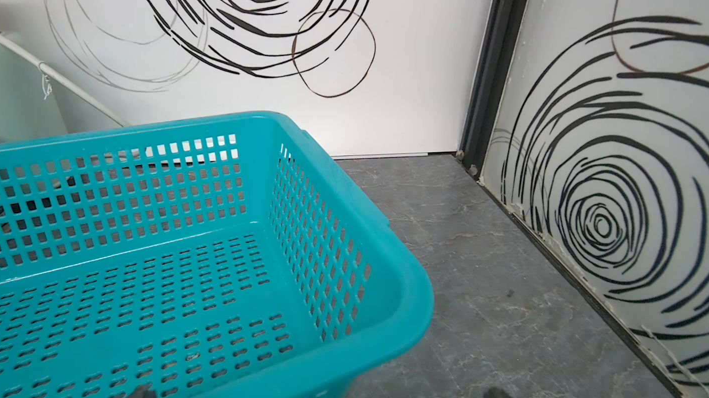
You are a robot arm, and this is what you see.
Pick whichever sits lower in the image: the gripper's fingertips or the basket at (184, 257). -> The gripper's fingertips.
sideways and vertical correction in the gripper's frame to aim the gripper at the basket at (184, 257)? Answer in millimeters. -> 127 mm left, 113 mm down.
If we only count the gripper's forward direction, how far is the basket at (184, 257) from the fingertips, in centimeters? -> About 18.4 cm.
